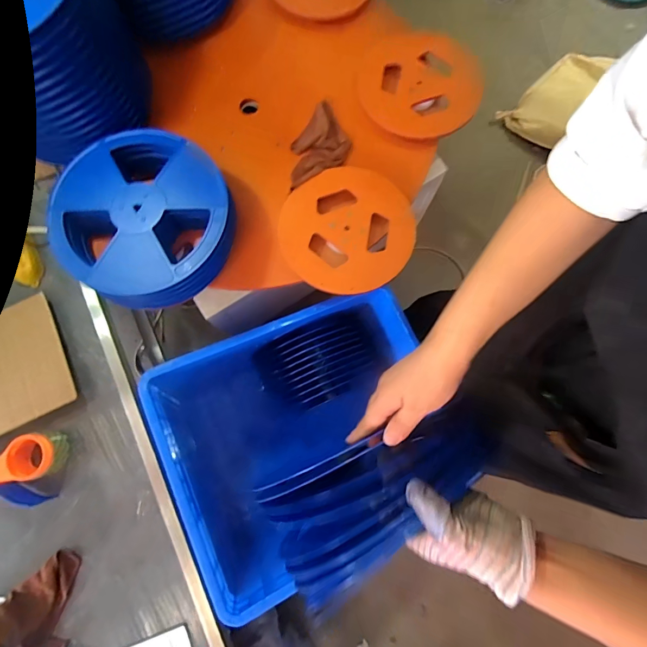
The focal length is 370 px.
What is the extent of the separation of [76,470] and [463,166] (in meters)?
1.563

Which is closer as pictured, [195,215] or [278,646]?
[195,215]

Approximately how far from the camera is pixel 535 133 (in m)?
1.364

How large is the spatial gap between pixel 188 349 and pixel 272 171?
676mm

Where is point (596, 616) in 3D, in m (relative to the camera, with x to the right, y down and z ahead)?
(0.215, 0.231, 0.293)

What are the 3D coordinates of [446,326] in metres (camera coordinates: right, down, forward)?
(0.110, 0.003, 0.330)

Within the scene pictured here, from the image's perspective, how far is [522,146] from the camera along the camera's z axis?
1.412 meters

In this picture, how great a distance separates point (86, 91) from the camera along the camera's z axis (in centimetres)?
74.3

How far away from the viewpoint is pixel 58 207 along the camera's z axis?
0.683 metres

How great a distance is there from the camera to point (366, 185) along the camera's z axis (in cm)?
77.8

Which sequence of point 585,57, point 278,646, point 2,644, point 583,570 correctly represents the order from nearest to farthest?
point 583,570
point 2,644
point 278,646
point 585,57

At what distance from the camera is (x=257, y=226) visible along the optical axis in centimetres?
82.2

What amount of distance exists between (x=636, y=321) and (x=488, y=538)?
0.223m

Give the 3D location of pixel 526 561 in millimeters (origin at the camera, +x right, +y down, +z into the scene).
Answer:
(172, 202, 315)

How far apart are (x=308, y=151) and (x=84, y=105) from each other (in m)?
0.459

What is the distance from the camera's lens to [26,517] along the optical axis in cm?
73.3

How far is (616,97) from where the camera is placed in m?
0.245

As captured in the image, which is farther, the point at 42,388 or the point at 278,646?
the point at 278,646

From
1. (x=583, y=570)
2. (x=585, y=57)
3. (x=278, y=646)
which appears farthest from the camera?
(x=585, y=57)

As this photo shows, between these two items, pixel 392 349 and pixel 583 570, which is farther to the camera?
pixel 392 349

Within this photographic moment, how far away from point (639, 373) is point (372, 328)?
2.389 feet

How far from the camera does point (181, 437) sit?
100.6cm

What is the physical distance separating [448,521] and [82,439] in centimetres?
73.9
